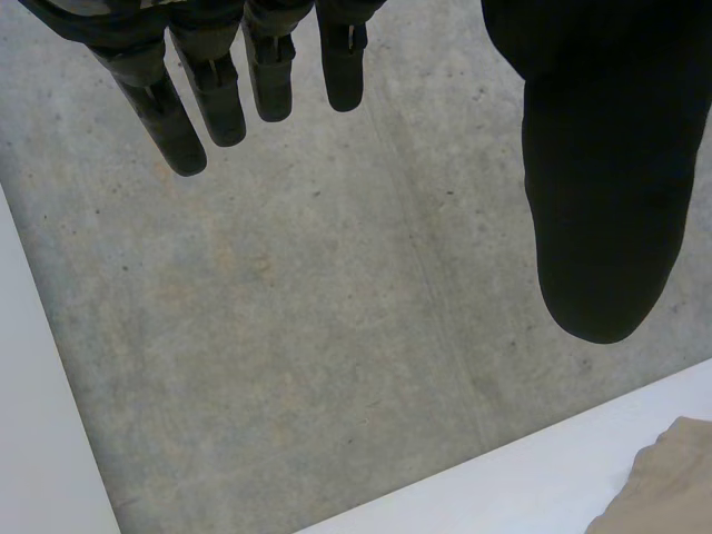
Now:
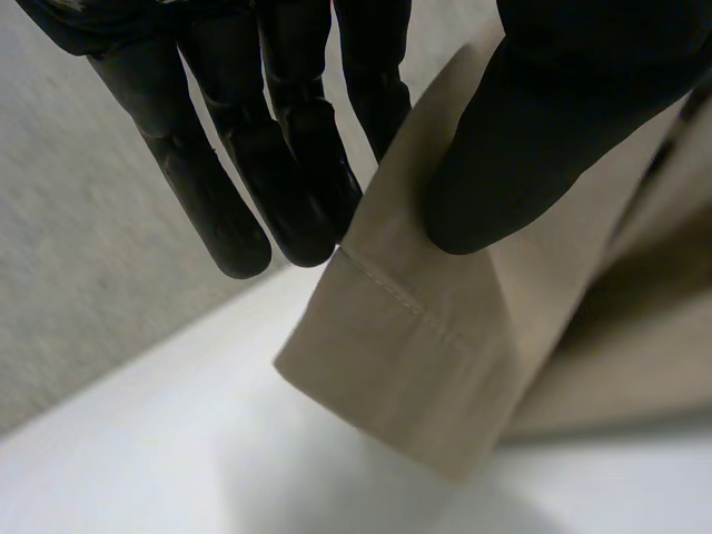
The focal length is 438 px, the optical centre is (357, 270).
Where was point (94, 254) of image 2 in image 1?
[349, 418]
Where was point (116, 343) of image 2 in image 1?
[350, 489]
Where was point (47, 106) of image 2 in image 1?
[343, 312]
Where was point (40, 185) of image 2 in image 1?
[327, 365]
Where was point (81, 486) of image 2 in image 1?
out of view
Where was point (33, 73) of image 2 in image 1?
[340, 291]
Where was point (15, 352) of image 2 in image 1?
[287, 481]
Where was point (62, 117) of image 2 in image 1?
[350, 320]
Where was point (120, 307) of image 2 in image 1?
[358, 462]
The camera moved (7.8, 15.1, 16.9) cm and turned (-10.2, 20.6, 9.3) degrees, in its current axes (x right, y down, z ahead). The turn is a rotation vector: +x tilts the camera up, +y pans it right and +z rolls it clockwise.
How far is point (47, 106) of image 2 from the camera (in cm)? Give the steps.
Same point in image 1: (343, 312)
Lens distortion: small
Without the rotation = (343, 312) rotated by (10.2, -20.6, -9.3) degrees = (178, 249)
Shift in y = 249 - 106 = 143 px
Pixels from centre = 249 - 270 = -21 px
Depth = (focal length × move down - pixels from centre × move ahead) / shift = (438 × 15.1 - (-21) × 16.9) / 143 = (6613.8 - (-354.9)) / 143 = 6968.7 / 143 = 48.7 cm
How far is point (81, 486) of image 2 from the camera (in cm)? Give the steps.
Same point in image 1: out of view, so can't triangulate
Depth ≈ 30.0 cm
